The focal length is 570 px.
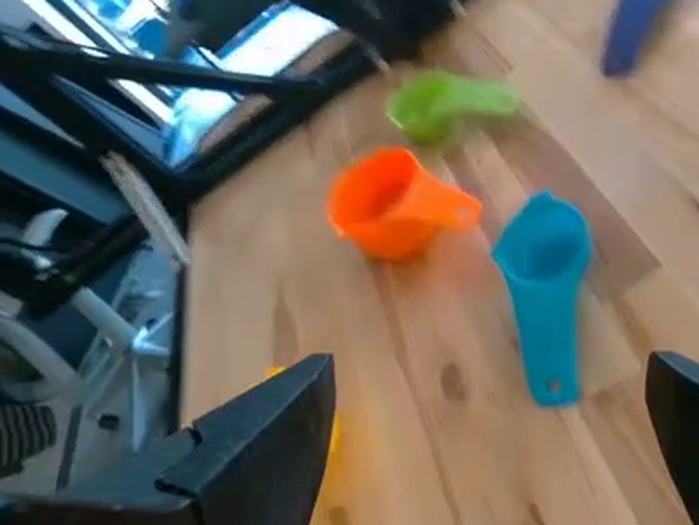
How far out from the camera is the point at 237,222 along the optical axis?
0.678 metres

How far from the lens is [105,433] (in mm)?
2135

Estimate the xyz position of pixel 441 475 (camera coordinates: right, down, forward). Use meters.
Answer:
(0.057, 0.130, 0.338)

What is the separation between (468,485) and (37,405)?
5.865 feet

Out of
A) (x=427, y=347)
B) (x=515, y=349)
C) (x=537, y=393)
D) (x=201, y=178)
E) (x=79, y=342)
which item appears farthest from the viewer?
(x=79, y=342)

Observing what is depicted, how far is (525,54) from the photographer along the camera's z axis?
52.5 cm

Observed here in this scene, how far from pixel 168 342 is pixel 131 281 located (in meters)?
1.494

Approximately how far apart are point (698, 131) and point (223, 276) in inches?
18.42

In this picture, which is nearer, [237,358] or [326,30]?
[237,358]

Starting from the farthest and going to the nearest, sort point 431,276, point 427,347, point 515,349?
point 431,276 > point 427,347 > point 515,349

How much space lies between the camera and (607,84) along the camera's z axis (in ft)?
1.434

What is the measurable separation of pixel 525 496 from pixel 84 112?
2.030ft

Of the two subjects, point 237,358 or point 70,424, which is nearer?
point 237,358

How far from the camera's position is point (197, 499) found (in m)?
0.061

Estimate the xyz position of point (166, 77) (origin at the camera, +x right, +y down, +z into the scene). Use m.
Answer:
(-0.200, -0.206, 0.680)

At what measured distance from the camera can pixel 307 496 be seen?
93 mm

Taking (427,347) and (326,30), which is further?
(326,30)

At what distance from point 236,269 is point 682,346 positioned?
0.450m

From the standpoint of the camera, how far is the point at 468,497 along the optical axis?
1.047ft

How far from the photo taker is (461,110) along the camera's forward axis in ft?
1.617

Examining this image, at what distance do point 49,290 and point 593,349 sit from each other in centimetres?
76.3

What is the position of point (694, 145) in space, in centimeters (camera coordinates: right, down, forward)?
(23.3, -8.0, 35.2)

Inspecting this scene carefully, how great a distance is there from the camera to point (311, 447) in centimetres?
9.3
